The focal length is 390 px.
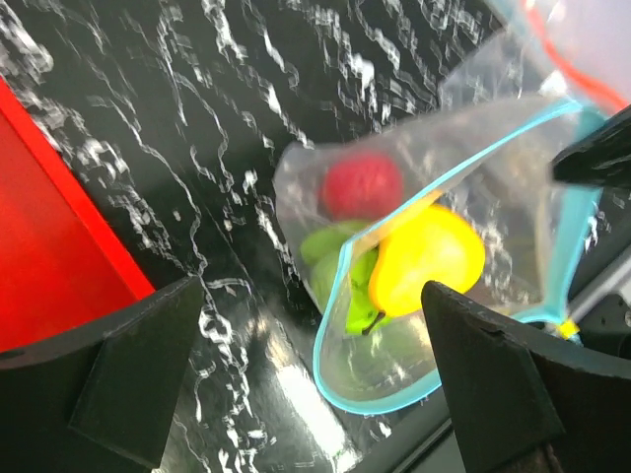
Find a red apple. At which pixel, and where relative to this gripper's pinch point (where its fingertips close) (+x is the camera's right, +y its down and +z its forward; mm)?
(361, 184), offset (46, -74, 232)

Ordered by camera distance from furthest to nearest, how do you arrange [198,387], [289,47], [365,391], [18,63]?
[289,47] > [18,63] > [198,387] > [365,391]

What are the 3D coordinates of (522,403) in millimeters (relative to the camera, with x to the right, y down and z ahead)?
(42, 34, 79)

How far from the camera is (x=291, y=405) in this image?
1.160ft

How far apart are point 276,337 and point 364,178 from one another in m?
0.177

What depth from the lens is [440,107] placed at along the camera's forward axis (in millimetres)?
489

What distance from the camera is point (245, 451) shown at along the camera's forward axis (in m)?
0.335

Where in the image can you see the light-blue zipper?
(320, 341)

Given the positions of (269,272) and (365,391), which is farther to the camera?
(269,272)

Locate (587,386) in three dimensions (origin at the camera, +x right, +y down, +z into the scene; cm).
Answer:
(4.3, 2.3, 6.1)

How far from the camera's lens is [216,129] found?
405 millimetres

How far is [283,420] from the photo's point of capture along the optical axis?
0.349 metres

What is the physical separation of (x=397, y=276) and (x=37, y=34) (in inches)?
16.84

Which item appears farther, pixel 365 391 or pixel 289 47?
pixel 289 47

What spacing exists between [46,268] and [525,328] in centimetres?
37.0

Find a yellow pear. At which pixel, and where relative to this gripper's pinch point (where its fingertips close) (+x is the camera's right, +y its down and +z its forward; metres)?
(428, 259), offset (0.076, -0.006, 0.106)

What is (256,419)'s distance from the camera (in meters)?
0.344

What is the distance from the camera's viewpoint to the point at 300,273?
1.269ft

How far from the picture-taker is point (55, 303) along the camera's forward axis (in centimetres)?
32.5

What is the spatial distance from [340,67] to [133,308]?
1.423 ft
